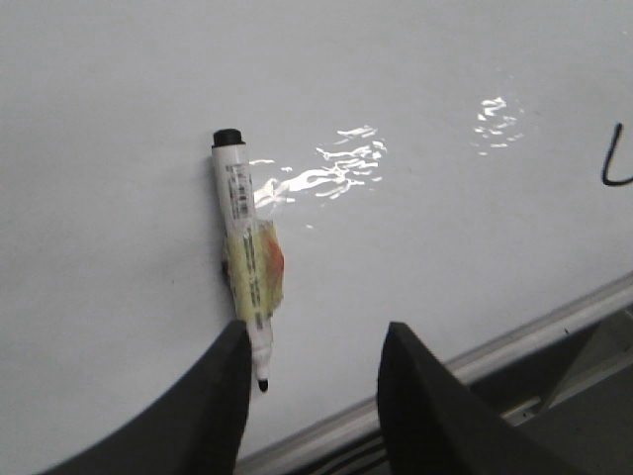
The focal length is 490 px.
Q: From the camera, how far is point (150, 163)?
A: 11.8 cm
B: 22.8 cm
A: B: 22.8 cm
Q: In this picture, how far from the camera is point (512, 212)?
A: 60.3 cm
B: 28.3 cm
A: B: 28.3 cm
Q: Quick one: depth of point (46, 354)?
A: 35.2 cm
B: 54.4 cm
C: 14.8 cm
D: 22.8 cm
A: D: 22.8 cm
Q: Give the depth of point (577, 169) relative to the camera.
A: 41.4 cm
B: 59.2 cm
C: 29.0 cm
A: C: 29.0 cm
